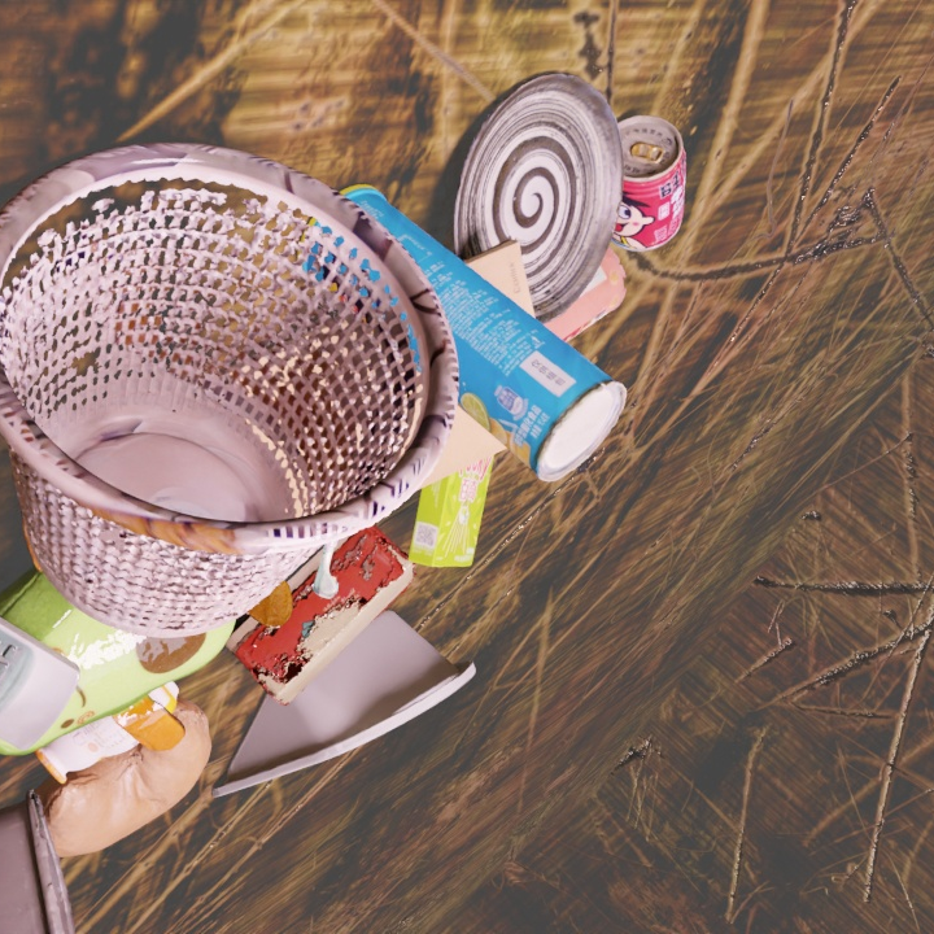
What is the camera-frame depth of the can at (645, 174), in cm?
92.9
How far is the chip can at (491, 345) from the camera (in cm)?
70.4
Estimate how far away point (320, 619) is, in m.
0.990
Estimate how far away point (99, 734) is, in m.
0.856
